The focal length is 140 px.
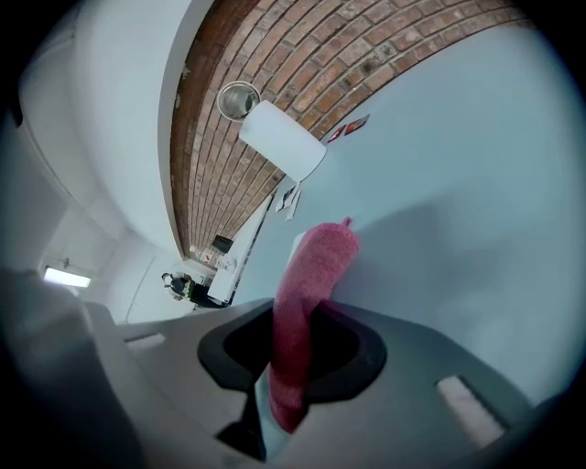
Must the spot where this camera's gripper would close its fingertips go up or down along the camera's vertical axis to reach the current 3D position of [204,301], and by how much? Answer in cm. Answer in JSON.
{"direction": "down", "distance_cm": 116.0}

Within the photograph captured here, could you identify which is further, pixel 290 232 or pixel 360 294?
pixel 290 232

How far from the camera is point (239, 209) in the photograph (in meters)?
0.96

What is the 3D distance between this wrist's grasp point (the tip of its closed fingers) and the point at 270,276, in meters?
0.14

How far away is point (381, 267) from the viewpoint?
95 millimetres

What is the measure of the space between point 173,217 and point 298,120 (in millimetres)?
1554

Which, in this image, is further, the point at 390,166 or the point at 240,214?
the point at 240,214

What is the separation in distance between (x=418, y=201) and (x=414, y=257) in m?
0.05

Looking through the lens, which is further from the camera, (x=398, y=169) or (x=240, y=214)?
(x=240, y=214)

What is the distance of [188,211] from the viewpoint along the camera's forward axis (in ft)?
3.75

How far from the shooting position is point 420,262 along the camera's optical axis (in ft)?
0.24

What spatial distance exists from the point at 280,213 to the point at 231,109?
0.37 m

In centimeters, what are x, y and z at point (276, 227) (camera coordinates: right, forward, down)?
(-4.8, 34.9, -0.7)

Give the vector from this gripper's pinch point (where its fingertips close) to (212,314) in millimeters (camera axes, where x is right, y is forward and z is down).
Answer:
(-36, -47, -9)

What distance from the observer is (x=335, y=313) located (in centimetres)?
7.1

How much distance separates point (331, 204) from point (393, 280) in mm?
140

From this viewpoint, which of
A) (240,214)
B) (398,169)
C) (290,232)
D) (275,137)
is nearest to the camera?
(398,169)

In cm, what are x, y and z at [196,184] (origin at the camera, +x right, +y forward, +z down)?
(-70.6, 83.0, -32.6)

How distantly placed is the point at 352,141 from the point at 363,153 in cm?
8.6

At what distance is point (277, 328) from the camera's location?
7.5 cm

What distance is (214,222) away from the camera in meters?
1.19

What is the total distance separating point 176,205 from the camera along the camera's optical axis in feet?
3.61

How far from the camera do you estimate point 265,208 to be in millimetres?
716

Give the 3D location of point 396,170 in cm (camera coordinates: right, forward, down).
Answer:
(11.1, 12.6, -6.6)

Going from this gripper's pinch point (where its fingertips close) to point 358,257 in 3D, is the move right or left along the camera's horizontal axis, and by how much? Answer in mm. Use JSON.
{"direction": "right", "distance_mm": 63}

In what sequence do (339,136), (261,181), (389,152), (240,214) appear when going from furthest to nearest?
(240,214) → (261,181) → (339,136) → (389,152)

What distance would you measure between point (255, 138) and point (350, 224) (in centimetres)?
32.0
